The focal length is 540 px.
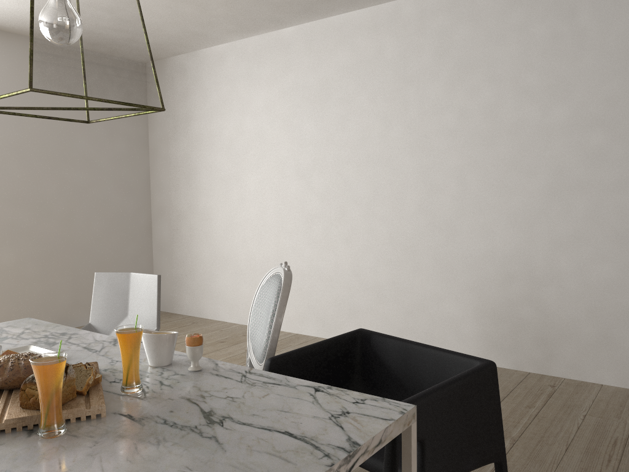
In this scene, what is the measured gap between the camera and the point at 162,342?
5.13ft

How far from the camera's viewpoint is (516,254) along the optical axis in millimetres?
3279

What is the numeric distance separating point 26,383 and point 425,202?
2820mm

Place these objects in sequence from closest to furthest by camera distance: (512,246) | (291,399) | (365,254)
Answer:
(291,399) → (512,246) → (365,254)

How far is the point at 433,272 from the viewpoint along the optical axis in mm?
3602

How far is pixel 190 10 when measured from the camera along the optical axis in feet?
12.3

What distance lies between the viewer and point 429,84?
11.6 ft

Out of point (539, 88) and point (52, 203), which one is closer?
point (539, 88)

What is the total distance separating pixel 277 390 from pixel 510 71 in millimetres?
2626

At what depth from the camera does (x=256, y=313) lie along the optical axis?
207cm

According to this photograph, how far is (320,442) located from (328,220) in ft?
9.95

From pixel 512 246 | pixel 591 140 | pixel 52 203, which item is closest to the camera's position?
pixel 591 140

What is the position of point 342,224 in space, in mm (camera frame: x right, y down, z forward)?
(205, -88, 3998)

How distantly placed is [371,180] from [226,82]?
1632mm

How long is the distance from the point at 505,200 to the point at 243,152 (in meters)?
2.18

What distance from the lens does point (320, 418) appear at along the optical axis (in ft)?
3.92

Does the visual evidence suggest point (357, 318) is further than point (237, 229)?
No

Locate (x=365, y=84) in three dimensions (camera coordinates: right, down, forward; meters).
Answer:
(0.36, -1.06, 3.81)

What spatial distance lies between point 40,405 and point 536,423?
220cm

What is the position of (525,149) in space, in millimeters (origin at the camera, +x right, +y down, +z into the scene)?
(1243, -509, 3210)

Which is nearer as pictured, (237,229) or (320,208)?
(320,208)

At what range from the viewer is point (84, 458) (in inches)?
40.3

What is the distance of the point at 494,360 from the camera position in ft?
11.2
